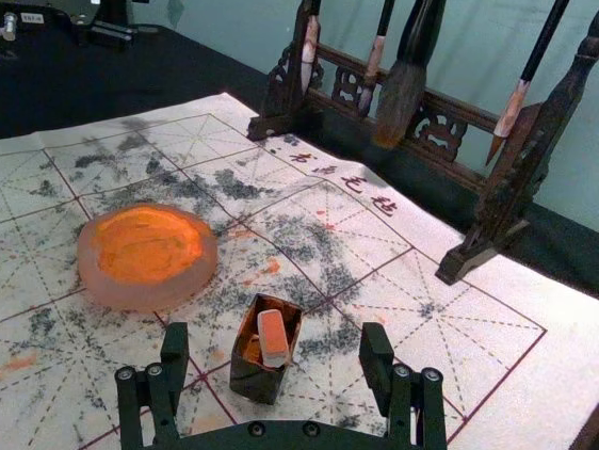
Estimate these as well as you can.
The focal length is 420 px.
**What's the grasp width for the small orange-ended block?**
11 mm.

